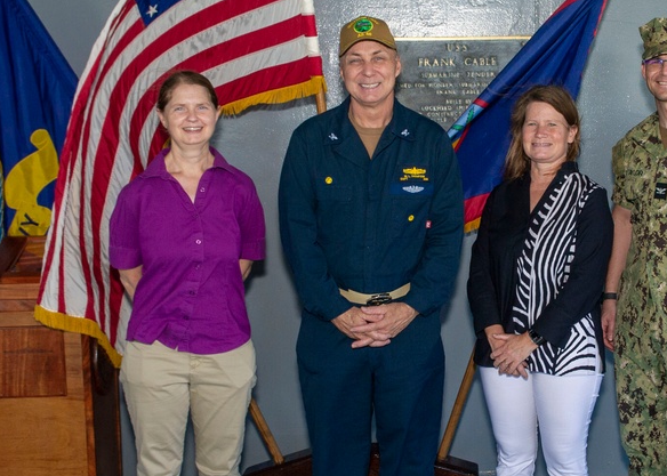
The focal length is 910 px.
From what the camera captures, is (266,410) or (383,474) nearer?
(383,474)

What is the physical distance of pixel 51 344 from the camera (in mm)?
3035

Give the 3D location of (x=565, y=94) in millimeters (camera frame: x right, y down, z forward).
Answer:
(721, -447, 2798)

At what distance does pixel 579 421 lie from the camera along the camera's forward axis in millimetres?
2710

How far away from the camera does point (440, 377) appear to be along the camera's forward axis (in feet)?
9.41

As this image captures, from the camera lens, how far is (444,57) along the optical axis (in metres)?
3.63

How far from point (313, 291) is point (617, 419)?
5.55ft

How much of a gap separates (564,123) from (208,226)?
1.13 m

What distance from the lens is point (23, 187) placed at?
11.1 ft

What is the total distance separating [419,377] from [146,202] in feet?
3.23

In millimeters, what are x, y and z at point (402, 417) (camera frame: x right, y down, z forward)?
(215, 557, 2821)

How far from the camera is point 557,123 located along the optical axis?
109 inches

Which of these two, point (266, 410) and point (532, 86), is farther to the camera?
point (266, 410)

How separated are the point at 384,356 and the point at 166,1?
1424 mm

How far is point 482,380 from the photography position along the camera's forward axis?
9.39 feet

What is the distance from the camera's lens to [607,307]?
3095 millimetres

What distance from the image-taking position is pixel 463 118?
3233 mm

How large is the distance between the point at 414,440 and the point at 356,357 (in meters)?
0.33

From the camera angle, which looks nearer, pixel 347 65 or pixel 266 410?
pixel 347 65

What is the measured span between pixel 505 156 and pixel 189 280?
1.24 m

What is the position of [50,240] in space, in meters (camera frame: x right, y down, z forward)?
(-0.88, 0.01, 2.94)
